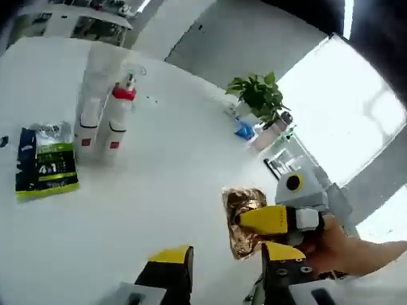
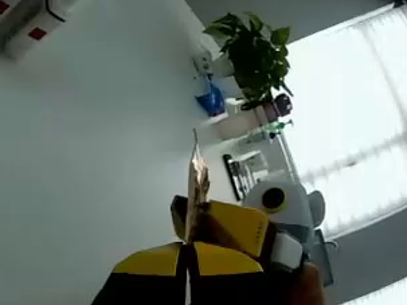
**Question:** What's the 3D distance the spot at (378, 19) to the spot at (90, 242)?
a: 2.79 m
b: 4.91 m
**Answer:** a

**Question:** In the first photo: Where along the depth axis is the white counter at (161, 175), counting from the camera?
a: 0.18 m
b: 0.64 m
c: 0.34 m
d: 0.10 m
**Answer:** c

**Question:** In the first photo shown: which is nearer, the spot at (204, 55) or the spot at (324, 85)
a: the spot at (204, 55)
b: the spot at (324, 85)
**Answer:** b

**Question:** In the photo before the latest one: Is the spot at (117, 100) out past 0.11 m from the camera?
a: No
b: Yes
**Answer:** b

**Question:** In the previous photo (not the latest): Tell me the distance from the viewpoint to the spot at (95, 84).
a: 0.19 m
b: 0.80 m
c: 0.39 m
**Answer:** a

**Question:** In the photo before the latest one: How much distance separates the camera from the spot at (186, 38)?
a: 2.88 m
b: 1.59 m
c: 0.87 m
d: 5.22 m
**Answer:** a

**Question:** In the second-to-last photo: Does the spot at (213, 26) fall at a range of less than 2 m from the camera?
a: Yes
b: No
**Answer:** b

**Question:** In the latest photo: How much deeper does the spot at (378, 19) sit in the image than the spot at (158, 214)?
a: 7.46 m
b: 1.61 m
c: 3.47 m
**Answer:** b

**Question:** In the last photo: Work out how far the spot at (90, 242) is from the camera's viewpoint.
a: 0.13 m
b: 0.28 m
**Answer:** b

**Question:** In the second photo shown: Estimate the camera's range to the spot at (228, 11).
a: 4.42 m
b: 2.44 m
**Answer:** b

